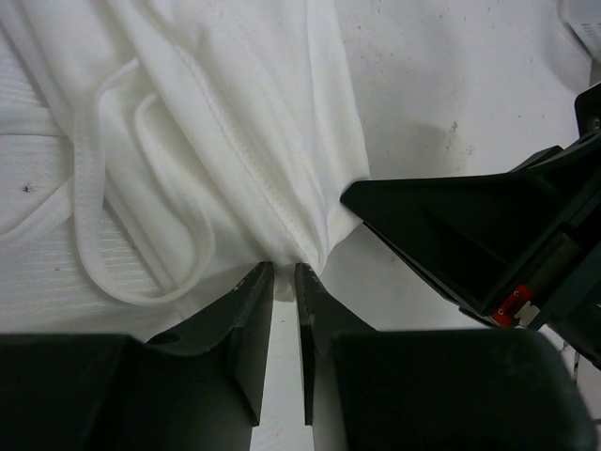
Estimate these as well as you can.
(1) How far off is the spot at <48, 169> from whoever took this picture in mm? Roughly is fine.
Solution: It's about 113 mm away.
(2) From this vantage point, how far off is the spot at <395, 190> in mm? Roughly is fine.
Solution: The spot at <395, 190> sits about 175 mm away.
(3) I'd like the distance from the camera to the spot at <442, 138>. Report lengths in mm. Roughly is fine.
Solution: Approximately 264 mm.
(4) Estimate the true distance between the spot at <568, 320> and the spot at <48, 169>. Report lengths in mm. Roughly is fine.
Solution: Close to 217 mm.
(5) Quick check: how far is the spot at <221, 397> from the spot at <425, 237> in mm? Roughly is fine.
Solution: It comes to 138 mm.
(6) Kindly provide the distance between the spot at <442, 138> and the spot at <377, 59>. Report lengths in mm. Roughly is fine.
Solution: 88 mm or so.
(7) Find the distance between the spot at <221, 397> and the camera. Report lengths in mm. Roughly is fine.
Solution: Estimated at 59 mm.
